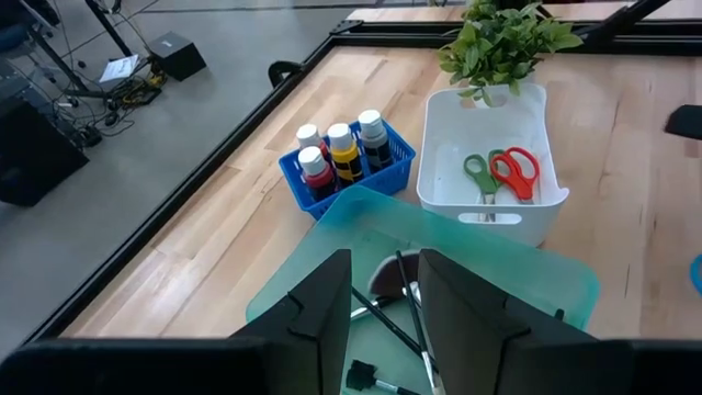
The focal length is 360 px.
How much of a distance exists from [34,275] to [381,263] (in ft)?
7.34

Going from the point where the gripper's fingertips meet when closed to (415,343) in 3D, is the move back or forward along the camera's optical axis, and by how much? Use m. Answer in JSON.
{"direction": "forward", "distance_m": 0.217}

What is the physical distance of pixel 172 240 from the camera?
0.51 m

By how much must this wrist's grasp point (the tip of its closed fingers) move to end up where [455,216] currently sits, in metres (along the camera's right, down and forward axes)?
(0.089, -0.004, 0.236)

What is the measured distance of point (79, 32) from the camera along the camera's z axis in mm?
3603

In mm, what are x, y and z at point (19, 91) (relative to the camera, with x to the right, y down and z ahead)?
(-2059, -675, 2161)

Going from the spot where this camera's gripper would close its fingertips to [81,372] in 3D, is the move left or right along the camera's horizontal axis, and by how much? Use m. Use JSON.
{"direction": "left", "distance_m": 0.037}

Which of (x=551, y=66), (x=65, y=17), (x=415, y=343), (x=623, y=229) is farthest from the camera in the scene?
(x=65, y=17)

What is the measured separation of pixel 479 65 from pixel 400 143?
13.9 centimetres

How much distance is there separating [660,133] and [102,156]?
295.7 centimetres

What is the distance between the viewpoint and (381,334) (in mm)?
348

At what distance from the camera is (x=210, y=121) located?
2.44 metres

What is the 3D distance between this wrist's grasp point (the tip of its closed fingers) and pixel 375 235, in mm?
323

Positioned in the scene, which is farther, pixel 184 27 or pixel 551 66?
pixel 184 27

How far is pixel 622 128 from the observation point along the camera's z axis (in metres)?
0.45

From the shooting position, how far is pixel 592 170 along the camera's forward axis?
0.42 meters

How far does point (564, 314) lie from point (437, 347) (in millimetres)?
298

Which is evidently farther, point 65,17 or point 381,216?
point 65,17

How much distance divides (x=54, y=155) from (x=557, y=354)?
3.00 m

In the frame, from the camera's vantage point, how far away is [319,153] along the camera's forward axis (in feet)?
1.32

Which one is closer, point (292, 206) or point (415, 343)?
point (415, 343)

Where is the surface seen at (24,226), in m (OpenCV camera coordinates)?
(-2.001, 0.153, 2.131)

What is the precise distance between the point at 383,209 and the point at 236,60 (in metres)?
3.02

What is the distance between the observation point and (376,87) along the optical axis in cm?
65.0

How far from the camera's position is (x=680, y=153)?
0.41 m

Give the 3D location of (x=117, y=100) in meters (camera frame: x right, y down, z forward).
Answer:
(-1.947, -0.832, 2.896)

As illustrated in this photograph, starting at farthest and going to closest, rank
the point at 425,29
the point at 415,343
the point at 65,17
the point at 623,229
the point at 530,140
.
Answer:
the point at 65,17 → the point at 425,29 → the point at 530,140 → the point at 623,229 → the point at 415,343
